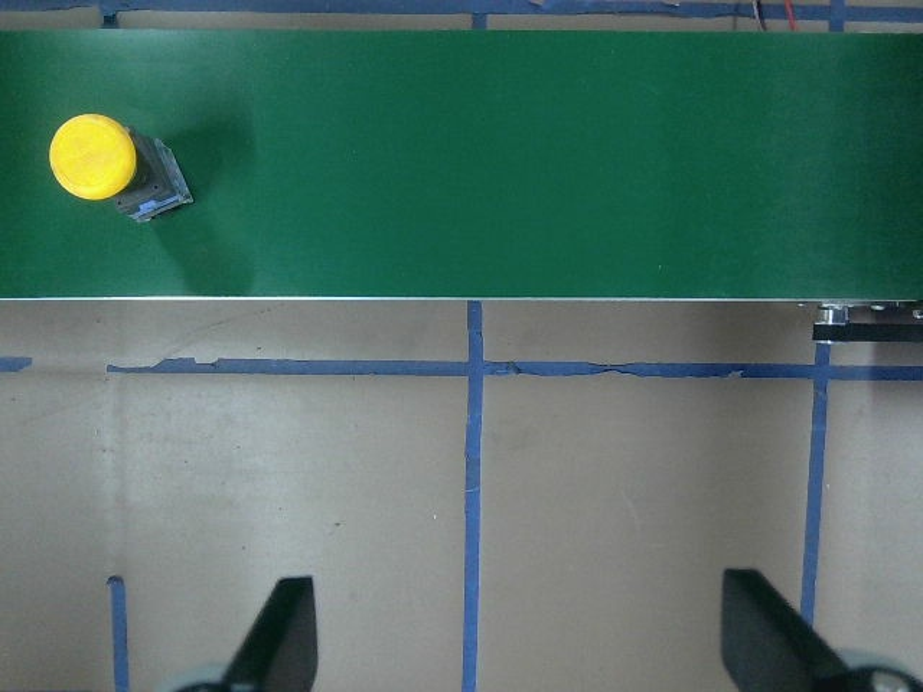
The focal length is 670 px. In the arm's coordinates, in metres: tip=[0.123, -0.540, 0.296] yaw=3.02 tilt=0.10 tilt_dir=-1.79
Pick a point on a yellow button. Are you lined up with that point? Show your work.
Yellow button: pixel (94, 159)
Where the gripper would land: (480, 425)
Gap right in the image ~ -0.180 m
Gap up in the image ~ 0.146 m
Image right, in the arm's axes = (cos(yaw), sin(yaw)) = (cos(3.02), sin(3.02)) = (-0.993, 0.121)
Image up, in the arm's axes = (-sin(yaw), cos(yaw)) = (-0.121, -0.993)
Move = gap right * image right + gap up * image up = -0.180 * (-0.993, 0.121) + 0.146 * (-0.121, -0.993) = (0.161, -0.167) m
New position = tip + move = (0.123, -0.540) + (0.161, -0.167) = (0.284, -0.707) m
Distance to move = sqrt(0.161**2 + (-0.167)**2) = 0.232 m
Lined up (within 0.02 m)? 0.232 >= 0.02, so no
